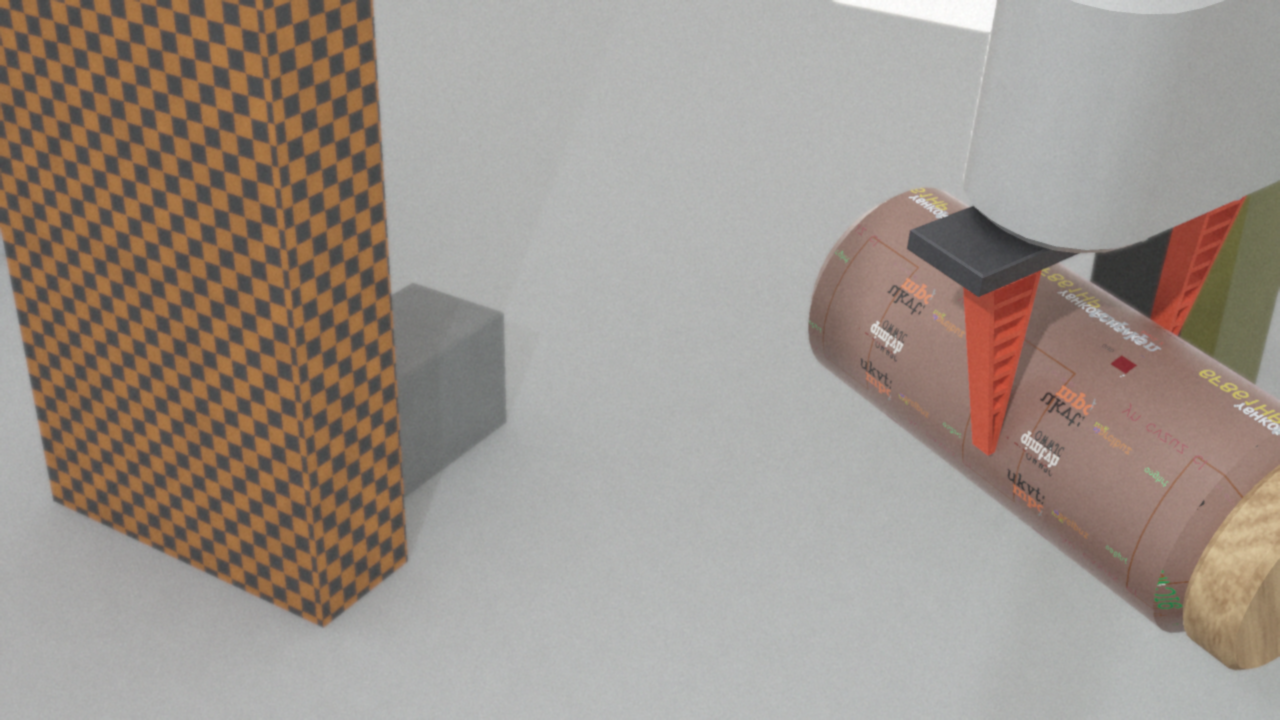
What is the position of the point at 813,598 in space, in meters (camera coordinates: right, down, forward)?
(0.237, 0.326, 2.196)

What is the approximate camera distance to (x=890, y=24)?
14.371 feet

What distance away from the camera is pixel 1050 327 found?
0.408 meters

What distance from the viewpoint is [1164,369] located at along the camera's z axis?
392mm

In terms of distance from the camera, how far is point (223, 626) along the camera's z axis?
2.118 metres

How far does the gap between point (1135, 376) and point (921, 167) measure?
3.193 metres

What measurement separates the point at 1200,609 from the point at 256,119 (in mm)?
1542

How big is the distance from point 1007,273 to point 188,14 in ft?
5.135

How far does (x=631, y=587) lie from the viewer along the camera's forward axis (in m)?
2.209

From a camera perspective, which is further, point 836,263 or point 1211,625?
point 836,263

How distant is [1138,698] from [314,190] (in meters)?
1.199

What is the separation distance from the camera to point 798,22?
437.8 cm

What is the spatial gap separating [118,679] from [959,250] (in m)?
1.869

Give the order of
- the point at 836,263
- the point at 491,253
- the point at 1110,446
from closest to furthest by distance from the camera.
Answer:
the point at 1110,446, the point at 836,263, the point at 491,253

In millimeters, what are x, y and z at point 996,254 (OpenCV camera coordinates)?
(79, -23, 356)

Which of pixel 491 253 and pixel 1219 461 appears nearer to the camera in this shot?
pixel 1219 461

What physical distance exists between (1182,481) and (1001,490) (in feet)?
0.178

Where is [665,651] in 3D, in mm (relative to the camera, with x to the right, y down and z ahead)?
(33, 380, 2094)

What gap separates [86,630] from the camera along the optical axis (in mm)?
2105

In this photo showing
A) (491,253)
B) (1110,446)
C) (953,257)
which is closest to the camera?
(953,257)

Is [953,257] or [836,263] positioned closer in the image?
[953,257]

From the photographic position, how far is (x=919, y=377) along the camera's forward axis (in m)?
0.427

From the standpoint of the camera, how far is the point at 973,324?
0.380 m
